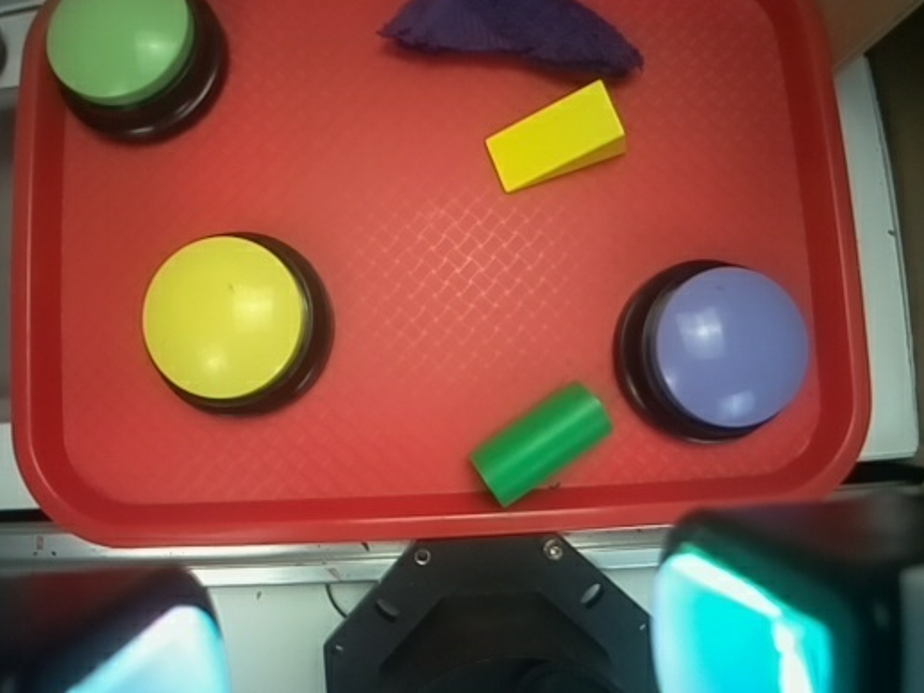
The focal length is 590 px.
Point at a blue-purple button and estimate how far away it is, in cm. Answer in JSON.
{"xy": [726, 347], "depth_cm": 24.4}
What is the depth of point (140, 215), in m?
0.281
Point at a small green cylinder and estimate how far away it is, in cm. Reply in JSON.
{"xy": [542, 443], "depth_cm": 25.4}
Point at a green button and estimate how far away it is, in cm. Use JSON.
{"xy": [124, 33], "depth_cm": 25.1}
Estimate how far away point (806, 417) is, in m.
0.277
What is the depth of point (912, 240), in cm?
28.4
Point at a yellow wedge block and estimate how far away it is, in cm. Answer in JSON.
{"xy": [560, 136], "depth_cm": 26.9}
